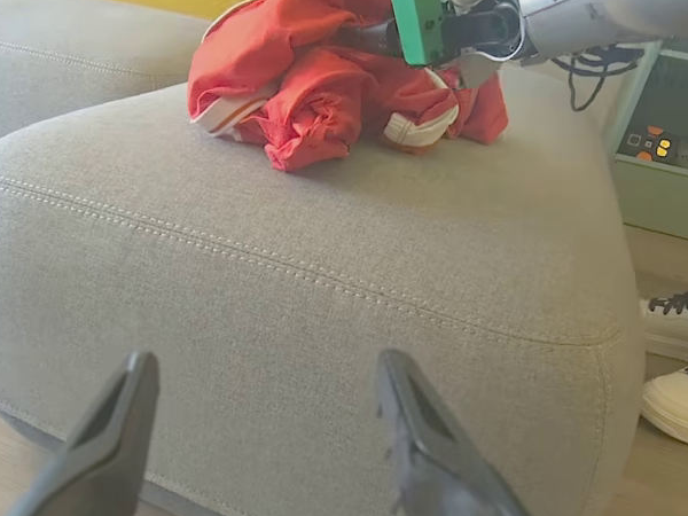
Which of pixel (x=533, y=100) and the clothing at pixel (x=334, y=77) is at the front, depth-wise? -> Looks like the clothing at pixel (x=334, y=77).
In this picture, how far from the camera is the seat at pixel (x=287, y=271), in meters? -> Depth: 0.370 m.
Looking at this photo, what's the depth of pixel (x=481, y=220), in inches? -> 16.2 in or so.
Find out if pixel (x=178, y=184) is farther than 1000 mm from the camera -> No.
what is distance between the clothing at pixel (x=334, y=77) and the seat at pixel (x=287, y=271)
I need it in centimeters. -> About 14.5 cm.
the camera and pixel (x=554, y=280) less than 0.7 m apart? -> Yes.
